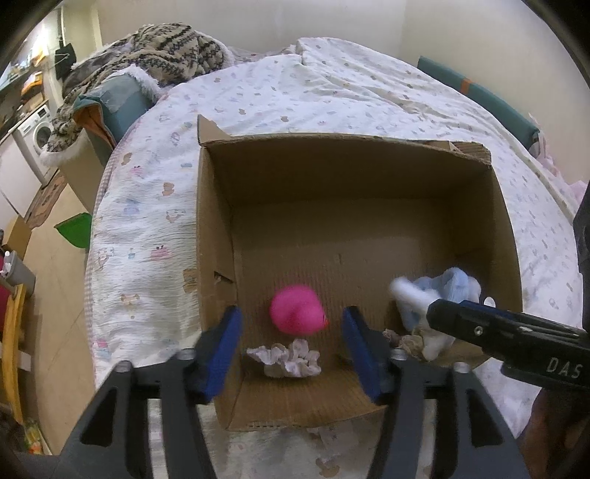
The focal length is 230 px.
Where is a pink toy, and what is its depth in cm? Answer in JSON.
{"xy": [295, 311], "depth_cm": 18.2}
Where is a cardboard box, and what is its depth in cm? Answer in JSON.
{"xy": [341, 215], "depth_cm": 23.6}
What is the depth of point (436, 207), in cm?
25.1
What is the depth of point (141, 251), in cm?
23.2
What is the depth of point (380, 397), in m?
0.06
